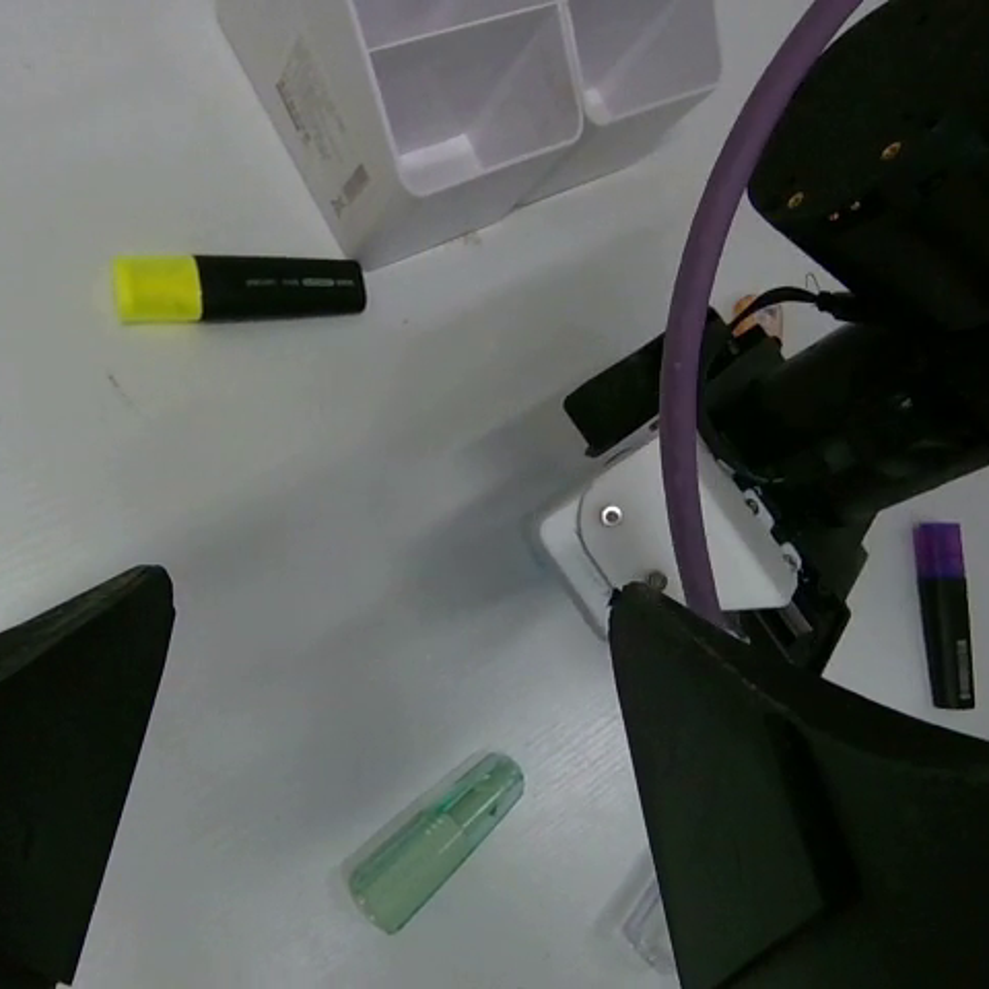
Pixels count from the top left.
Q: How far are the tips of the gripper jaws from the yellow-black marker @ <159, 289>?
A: About 21.8 centimetres.
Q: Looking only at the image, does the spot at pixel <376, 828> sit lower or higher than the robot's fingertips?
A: Lower.
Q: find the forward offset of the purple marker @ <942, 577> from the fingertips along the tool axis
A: About 17.5 centimetres.
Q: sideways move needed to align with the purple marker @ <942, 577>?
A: 30.1 centimetres right.
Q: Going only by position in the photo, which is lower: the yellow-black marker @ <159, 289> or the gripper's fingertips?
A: The gripper's fingertips.
